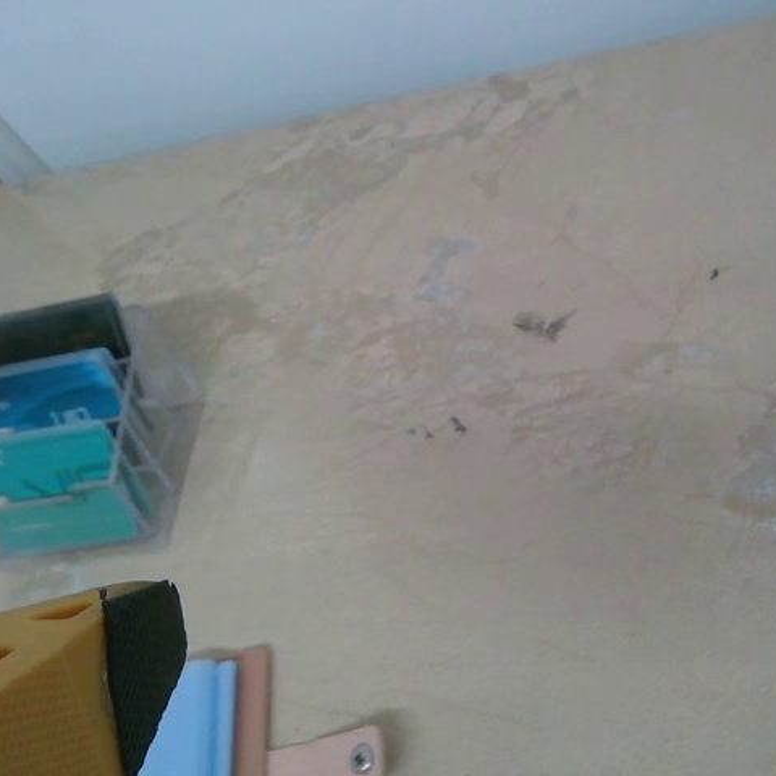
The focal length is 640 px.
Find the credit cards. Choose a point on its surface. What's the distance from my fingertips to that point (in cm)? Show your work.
Where the fingertips would meet: at (487, 613), depth ≈ 9.4 cm
Credit cards: at (49, 442), depth ≈ 32.1 cm
Forward = object depth - fingertip depth = 32.1 - 9.4 = 22.7 cm
Right of the fingertips ≈ -22.1 cm
Down from the fingertips ≈ -0.4 cm
Straight-line distance = √(forward² + right² + down²) = √(22.7² + (-22.1)² + (-0.4)²) = 31.7 cm
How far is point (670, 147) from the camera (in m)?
0.417
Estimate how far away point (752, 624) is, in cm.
24.8
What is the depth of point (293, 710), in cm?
27.0
